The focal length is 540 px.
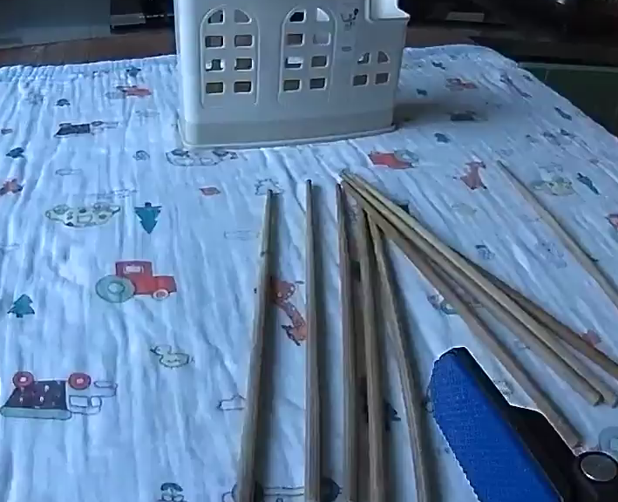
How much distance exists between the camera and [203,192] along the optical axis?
1.228 feet

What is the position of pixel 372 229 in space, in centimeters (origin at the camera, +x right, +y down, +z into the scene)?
(4.2, -1.4, 35.4)

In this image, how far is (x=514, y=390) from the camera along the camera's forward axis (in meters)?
0.265

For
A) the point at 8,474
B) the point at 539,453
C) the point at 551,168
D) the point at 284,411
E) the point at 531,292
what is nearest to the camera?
the point at 539,453

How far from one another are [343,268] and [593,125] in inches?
16.79

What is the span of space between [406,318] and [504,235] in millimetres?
120

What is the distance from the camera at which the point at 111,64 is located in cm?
55.3

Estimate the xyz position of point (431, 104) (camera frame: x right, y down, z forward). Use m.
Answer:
(0.131, -0.150, 0.540)

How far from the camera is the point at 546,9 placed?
1007 mm

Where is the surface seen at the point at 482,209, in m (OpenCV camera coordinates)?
(0.132, -0.029, 0.392)

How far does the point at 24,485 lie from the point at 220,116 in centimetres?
31.1

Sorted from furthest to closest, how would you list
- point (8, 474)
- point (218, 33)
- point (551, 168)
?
1. point (551, 168)
2. point (218, 33)
3. point (8, 474)

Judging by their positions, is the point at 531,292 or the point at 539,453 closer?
the point at 539,453

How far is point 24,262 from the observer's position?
0.987ft

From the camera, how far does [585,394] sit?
26.4cm

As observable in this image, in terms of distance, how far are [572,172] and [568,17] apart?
0.752m

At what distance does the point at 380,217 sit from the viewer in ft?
1.166

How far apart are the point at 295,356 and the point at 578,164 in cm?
35.7

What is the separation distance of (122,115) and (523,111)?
1.399ft

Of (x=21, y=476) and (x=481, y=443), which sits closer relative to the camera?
(x=481, y=443)

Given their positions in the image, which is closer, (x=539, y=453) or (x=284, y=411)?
(x=539, y=453)

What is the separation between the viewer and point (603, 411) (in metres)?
0.256

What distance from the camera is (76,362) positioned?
0.251 metres
